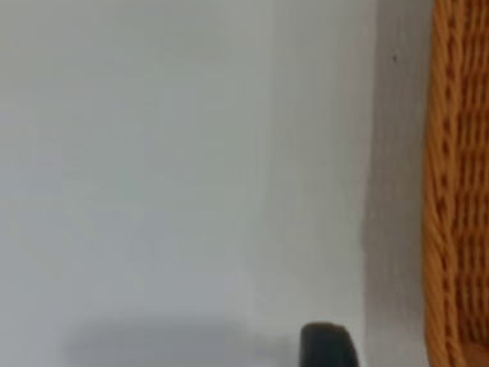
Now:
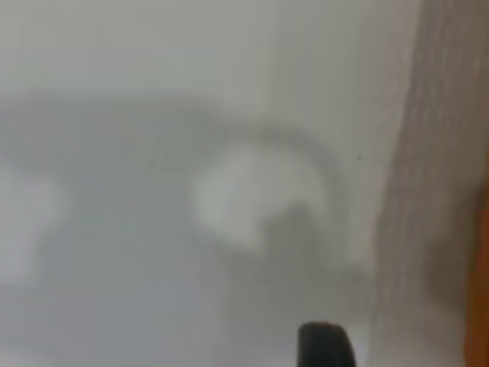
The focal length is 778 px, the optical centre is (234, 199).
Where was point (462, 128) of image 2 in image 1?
[415, 155]
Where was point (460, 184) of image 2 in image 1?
[419, 194]
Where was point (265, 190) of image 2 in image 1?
[278, 208]
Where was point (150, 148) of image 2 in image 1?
[196, 185]
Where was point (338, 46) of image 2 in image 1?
[320, 107]
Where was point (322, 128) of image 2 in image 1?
[315, 162]
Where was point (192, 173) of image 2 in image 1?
[226, 200]
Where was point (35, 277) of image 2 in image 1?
[122, 278]
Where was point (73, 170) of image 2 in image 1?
[145, 203]
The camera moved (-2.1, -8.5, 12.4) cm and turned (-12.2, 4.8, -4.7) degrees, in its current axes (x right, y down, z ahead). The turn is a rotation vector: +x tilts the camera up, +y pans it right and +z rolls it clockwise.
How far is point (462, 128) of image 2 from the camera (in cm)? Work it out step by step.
In image 1: (415, 155)
Lens distortion: small
With the camera's turn undone = (415, 155) rotated by (12.2, -4.8, 4.7) degrees = (362, -1)
Disparity in y = -1 - 128 = -129 px
Pixels from centre = -1 - 199 = -200 px
Depth = (focal length * move down - pixels from centre * move ahead) / disparity = (778 * (-8.5) - (-200) * 12.4) / (-129) = (-6613 - (-2480)) / (-129) = -4133 / (-129) = 32.0 cm
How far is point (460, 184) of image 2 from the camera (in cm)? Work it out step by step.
In image 1: (419, 194)
Lens distortion: small
With the camera's turn undone = (419, 194) rotated by (12.2, -4.8, 4.7) degrees = (361, 40)
Disparity in y = 40 - 184 = -144 px
Pixels from centre = 40 - 199 = -159 px
Depth = (focal length * move down - pixels from centre * move ahead) / disparity = (778 * (-8.5) - (-159) * 12.4) / (-144) = (-6613 - (-1971.6)) / (-144) = -4641.4 / (-144) = 32.2 cm
